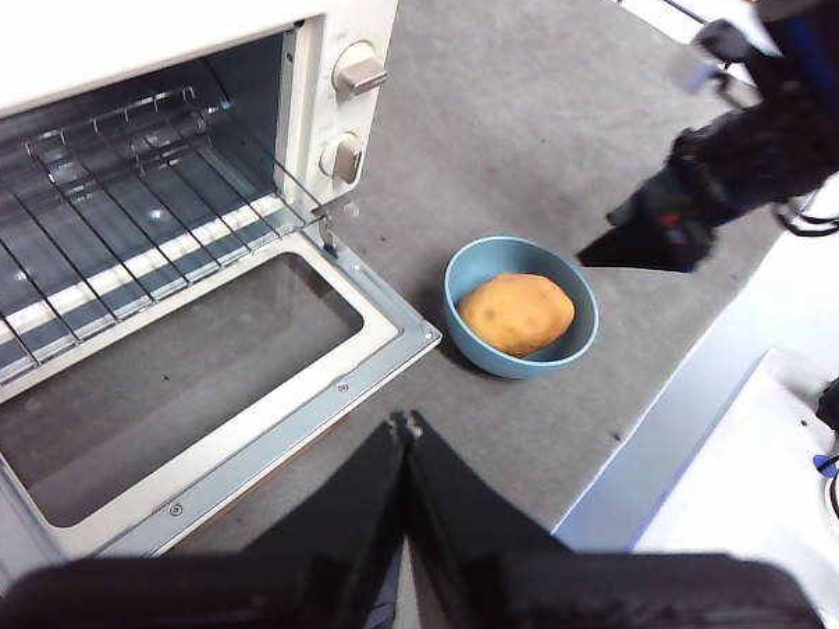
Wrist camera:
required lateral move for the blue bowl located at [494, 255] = right
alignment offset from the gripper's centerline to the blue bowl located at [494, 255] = right 2.9 inches, down 2.8 inches
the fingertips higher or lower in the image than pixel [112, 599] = higher
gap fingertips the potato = 14.1 inches
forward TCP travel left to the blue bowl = 15.4 inches
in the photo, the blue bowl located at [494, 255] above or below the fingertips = above
